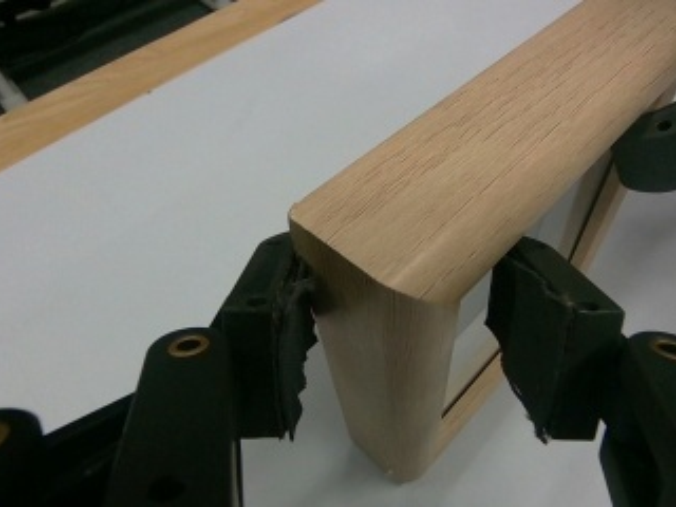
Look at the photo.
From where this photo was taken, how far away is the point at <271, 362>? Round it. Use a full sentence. The camera sees the point at <271, 362> at a depth of 0.07 m.
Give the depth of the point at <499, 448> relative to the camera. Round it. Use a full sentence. The camera sees the point at <499, 448> at a depth of 0.17 m.
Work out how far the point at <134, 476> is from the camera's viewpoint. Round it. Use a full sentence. From the lens, the point at <134, 476> is about 0.05 m away.
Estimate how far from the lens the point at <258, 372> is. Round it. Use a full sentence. The distance from the camera to the point at <258, 372> comes out to 0.07 m.
